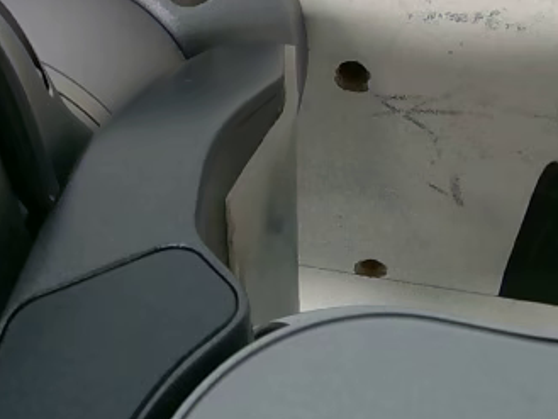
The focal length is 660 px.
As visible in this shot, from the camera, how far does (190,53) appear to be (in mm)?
140

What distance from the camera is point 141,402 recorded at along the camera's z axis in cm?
6.3

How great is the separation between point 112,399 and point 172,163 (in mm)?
33

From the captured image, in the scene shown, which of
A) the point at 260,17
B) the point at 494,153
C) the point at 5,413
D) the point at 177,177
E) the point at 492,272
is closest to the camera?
the point at 5,413

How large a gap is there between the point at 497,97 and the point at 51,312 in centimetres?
12.0

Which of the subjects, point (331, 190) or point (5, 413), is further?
point (331, 190)

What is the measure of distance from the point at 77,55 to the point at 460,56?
8.6cm

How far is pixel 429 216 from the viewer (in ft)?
0.610

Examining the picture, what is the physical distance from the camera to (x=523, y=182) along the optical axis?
0.566ft

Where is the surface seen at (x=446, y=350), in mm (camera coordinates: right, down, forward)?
(15, 13, 62)

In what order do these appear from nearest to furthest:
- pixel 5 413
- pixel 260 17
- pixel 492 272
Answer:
pixel 5 413 < pixel 260 17 < pixel 492 272

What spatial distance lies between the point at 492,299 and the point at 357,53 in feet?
0.306

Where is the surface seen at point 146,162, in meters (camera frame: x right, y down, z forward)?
(-0.017, -0.006, 0.087)

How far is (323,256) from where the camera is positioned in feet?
0.669

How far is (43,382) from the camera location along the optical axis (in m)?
0.065

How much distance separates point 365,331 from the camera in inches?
2.51

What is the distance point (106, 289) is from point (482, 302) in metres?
0.157

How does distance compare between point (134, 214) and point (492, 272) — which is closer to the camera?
point (134, 214)

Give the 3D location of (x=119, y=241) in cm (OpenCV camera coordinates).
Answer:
(-1.9, 0.4, 7.8)

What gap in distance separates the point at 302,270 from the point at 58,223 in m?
0.133

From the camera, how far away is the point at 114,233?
0.079 meters

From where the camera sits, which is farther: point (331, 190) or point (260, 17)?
point (331, 190)

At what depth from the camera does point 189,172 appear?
0.085m
